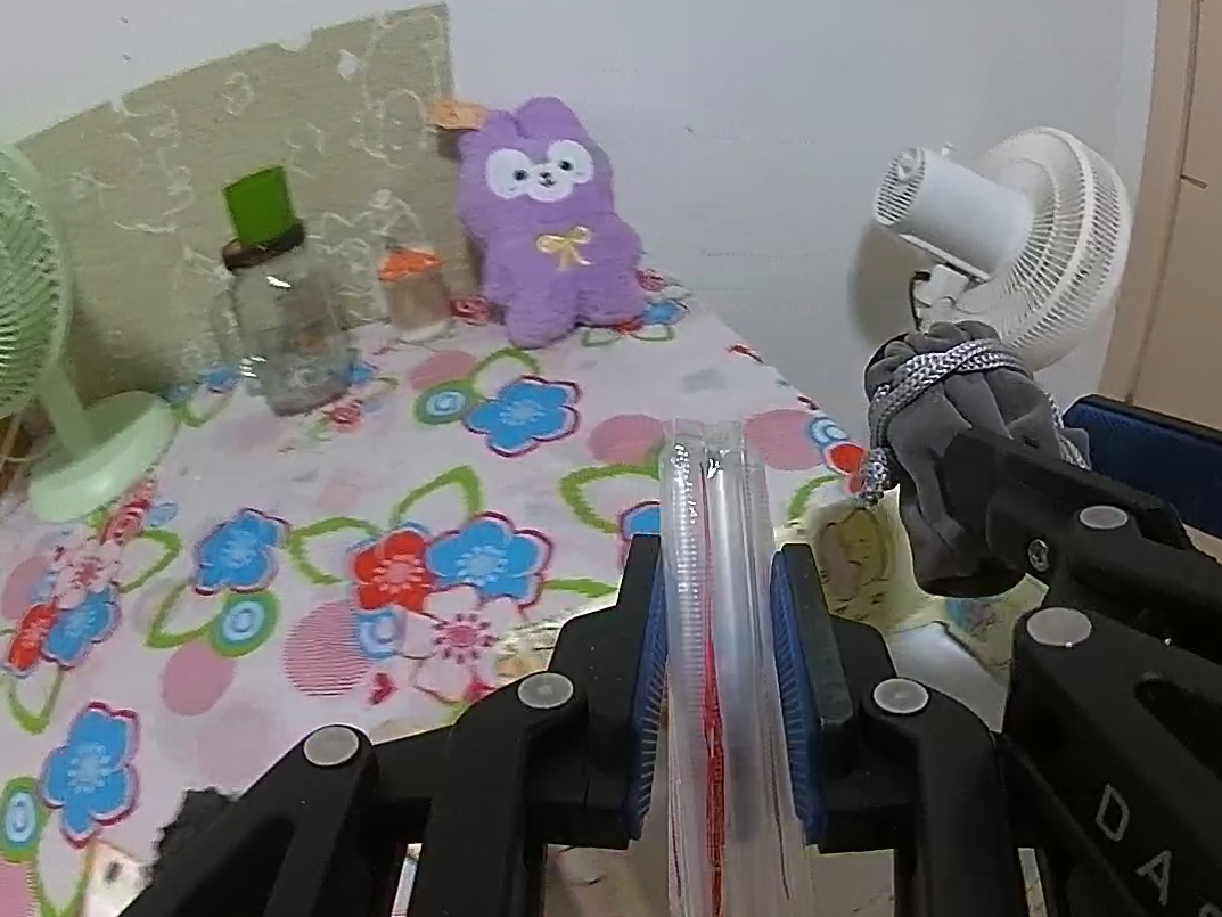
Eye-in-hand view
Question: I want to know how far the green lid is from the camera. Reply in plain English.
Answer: The depth is 41.5 cm.

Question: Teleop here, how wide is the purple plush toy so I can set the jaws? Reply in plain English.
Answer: It measures about 11.9 cm.

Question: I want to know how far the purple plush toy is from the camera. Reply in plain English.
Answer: Around 53.6 cm.

